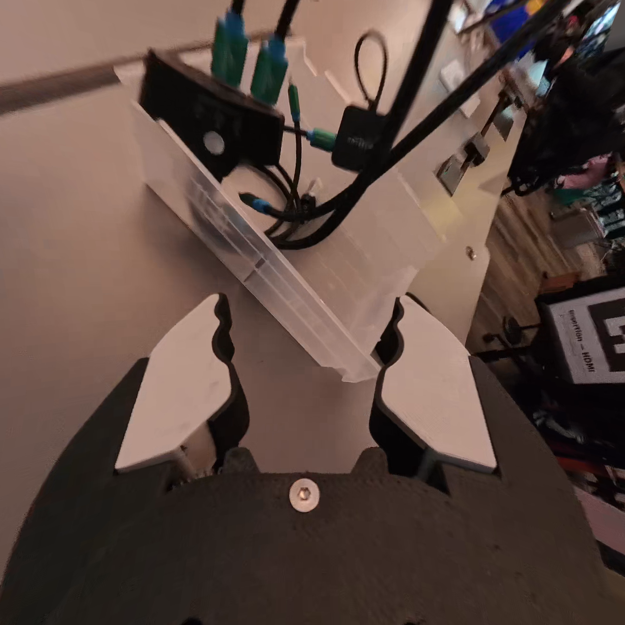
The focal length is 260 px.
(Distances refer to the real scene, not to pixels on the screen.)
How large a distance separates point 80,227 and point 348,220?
29.6cm

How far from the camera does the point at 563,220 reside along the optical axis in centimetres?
332.8

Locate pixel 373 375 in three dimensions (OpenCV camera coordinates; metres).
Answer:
(0.057, 0.058, 0.242)

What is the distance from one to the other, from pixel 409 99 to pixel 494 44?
70.17 inches

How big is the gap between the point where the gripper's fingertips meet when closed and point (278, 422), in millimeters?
177

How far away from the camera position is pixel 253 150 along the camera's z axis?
0.21 meters

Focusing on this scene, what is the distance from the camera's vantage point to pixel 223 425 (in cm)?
6.8

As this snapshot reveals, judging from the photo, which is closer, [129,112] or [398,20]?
[129,112]

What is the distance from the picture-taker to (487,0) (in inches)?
47.80

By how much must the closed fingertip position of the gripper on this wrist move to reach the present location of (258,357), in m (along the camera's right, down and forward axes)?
(-0.055, 0.057, 0.129)

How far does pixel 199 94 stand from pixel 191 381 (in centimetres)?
19.4

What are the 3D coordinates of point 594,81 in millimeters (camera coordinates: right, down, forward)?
(1344, -1103, 1251)

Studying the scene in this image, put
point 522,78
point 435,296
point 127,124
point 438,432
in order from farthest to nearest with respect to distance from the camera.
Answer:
point 522,78 > point 435,296 > point 127,124 > point 438,432

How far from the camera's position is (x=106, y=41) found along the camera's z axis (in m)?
0.27

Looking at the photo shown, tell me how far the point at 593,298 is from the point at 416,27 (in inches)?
36.83

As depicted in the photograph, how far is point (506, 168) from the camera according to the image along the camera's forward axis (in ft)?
3.10

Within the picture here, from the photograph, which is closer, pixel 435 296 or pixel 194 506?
pixel 194 506

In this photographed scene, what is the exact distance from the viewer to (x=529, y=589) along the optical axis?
4.0 cm

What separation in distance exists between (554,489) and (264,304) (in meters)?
0.26

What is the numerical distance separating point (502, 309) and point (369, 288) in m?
2.29

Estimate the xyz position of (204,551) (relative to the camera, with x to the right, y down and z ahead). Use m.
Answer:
(-0.018, 0.039, 0.043)

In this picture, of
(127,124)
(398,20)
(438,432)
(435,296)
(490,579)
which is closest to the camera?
(490,579)

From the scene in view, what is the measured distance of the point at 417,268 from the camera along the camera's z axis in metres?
0.37

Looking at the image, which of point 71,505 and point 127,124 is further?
point 127,124

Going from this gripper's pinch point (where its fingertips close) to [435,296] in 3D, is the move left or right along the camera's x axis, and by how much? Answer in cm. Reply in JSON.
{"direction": "right", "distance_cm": 22.1}

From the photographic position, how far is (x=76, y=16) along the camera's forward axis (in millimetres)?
258

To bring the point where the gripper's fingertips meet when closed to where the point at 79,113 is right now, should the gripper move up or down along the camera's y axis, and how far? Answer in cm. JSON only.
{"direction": "up", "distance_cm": 17.2}
